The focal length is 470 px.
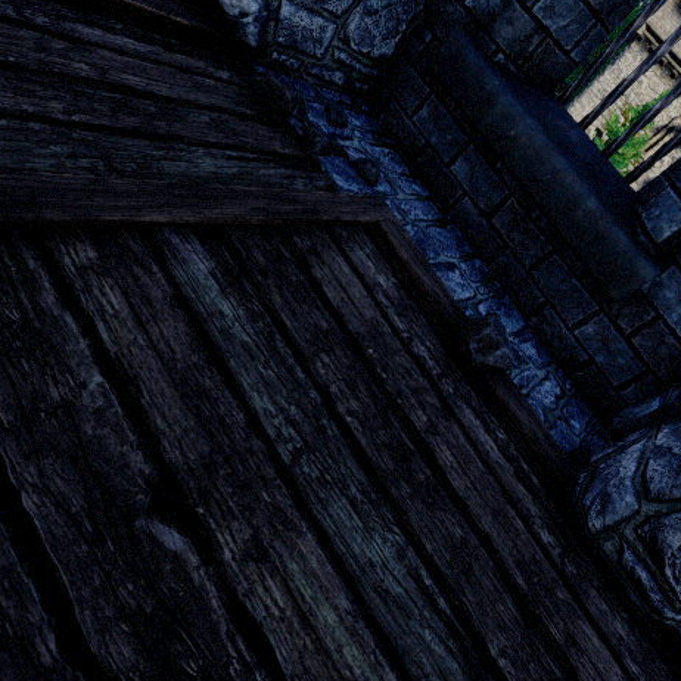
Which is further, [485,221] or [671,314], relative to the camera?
[485,221]

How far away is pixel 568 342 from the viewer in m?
2.87

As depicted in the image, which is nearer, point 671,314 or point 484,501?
point 484,501

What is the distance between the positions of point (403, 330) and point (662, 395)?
1587 mm

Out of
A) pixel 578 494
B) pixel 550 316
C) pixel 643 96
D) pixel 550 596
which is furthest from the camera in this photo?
pixel 643 96

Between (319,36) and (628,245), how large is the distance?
2.13 metres

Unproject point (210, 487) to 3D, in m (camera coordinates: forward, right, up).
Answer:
(1.19, -0.31, -0.36)

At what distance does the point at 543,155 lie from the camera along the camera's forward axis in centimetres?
257

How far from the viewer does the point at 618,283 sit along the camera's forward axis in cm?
244

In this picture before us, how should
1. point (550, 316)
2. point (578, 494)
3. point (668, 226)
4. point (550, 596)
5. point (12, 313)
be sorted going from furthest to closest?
point (550, 316), point (668, 226), point (578, 494), point (550, 596), point (12, 313)

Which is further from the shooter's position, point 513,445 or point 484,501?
point 513,445

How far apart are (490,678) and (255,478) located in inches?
35.2

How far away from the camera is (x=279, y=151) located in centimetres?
247

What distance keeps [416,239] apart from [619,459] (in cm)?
158

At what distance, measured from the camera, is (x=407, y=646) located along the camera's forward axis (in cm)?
123

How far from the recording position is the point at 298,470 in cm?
135

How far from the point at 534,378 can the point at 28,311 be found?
2376 millimetres

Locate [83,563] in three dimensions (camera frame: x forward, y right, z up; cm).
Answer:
(97, -49, -44)

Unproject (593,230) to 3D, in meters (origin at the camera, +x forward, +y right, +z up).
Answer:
(2.47, 1.40, 0.60)

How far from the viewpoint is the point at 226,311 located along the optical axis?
1.54 m

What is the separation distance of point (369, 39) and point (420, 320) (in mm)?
2014

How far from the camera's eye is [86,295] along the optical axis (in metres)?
1.30

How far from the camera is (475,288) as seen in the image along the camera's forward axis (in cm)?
286
